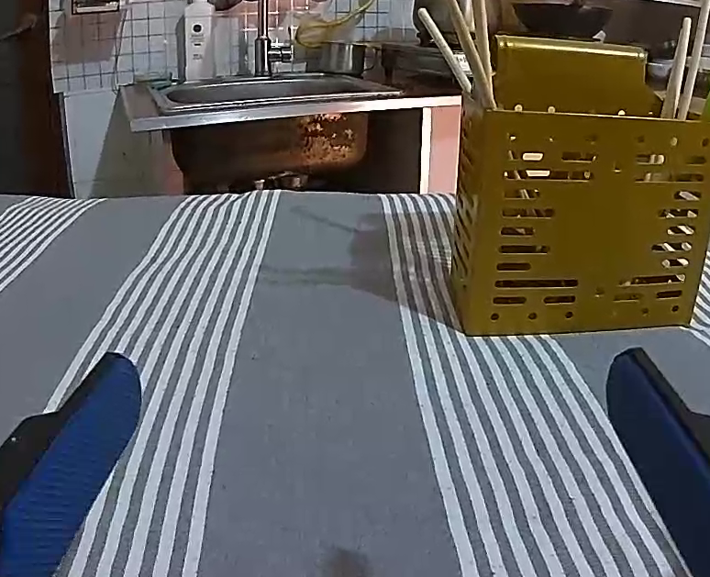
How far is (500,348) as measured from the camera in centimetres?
31.0

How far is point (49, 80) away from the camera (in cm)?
131.6

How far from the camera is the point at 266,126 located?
1.111 m

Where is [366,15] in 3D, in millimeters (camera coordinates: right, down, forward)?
(32, -813, 1556)

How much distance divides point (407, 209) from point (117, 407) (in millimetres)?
395

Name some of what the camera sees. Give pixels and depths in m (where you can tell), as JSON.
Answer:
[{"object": "sink", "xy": [271, 93]}, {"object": "yellow perforated utensil holder", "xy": [587, 221], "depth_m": 0.293}]

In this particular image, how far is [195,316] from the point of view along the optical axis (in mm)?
329

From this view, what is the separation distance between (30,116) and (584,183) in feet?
5.006

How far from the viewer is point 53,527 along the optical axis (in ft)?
0.254

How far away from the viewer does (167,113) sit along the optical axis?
0.976 metres

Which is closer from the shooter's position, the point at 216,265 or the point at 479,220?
the point at 479,220

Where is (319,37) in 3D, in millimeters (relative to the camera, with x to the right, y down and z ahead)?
(-106, -720, 1520)

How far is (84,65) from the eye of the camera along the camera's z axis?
1335mm

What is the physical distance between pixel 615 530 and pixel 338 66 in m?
1.521

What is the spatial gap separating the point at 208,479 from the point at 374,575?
79 mm

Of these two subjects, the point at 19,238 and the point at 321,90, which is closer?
the point at 19,238

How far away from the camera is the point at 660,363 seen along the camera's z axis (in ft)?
0.927

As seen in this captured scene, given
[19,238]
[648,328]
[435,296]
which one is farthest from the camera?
[19,238]
